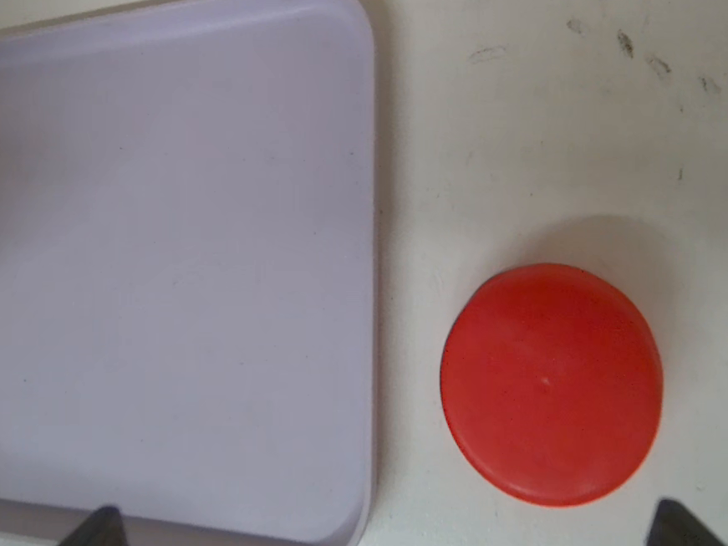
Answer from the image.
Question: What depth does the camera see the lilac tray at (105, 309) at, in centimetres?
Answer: 26

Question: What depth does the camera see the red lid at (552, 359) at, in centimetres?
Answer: 17

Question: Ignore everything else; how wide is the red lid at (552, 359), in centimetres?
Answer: 6

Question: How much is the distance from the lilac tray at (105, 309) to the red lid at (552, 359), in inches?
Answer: 8

